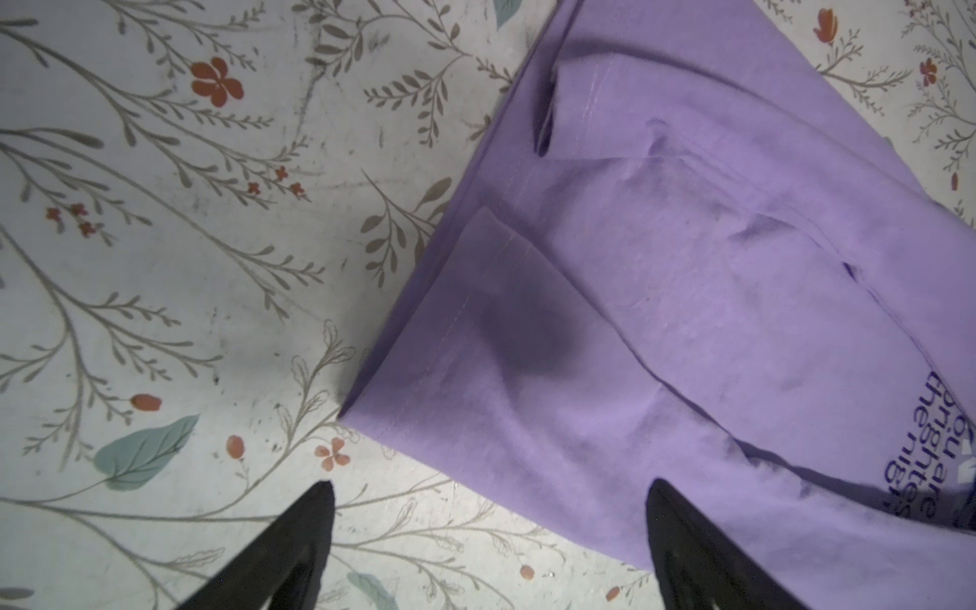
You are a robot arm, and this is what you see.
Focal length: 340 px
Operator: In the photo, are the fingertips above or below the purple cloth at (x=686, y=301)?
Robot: The fingertips appear below the purple cloth at (x=686, y=301) in the photo.
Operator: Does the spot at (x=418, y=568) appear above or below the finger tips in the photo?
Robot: The spot at (x=418, y=568) appears below the finger tips in the photo.
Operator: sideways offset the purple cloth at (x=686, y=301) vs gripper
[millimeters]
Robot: The left/right displacement of the purple cloth at (x=686, y=301) relative to the tool tip is 95 mm to the right.
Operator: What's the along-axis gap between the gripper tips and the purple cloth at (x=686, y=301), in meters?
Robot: Along where the gripper points, the separation between its tips and the purple cloth at (x=686, y=301) is 0.082 m.
